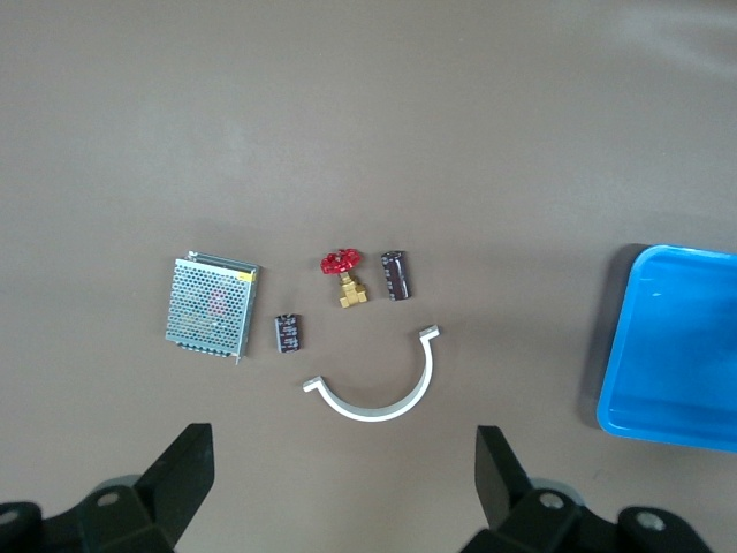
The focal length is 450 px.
**Question:** depth of point (257, 274)
**Answer:** About 596 millimeters.

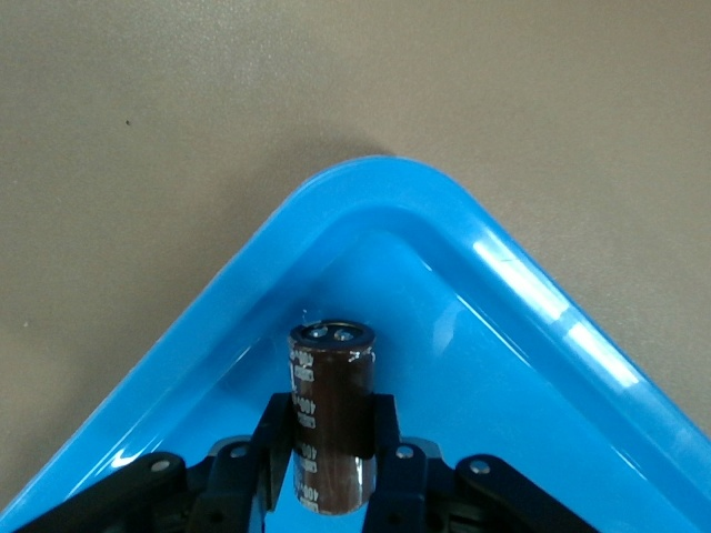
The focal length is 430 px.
**Question:** depth of point (53, 179)
**Answer:** About 155 millimeters.

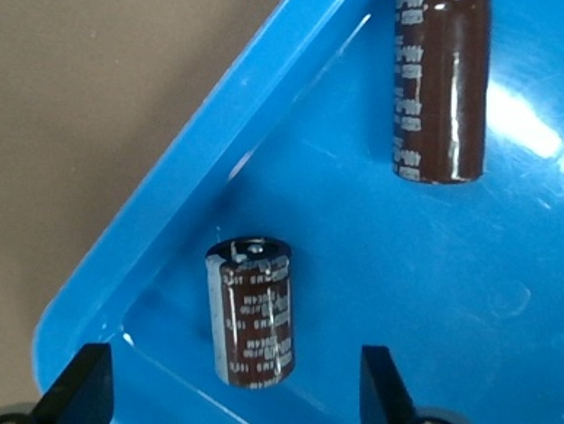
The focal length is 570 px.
**Question:** depth of point (97, 205)
**Answer:** About 211 millimeters.

